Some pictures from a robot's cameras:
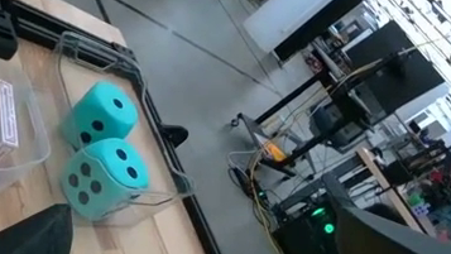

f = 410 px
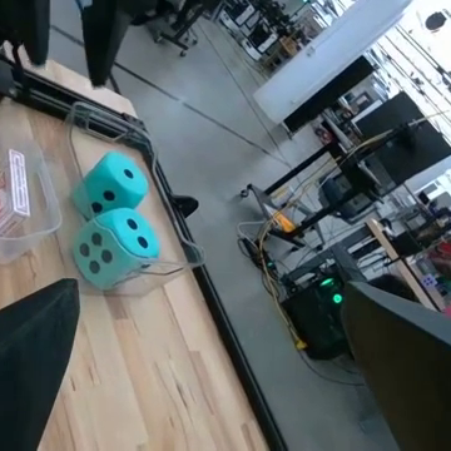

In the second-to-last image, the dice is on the left.
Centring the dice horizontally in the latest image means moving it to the right.
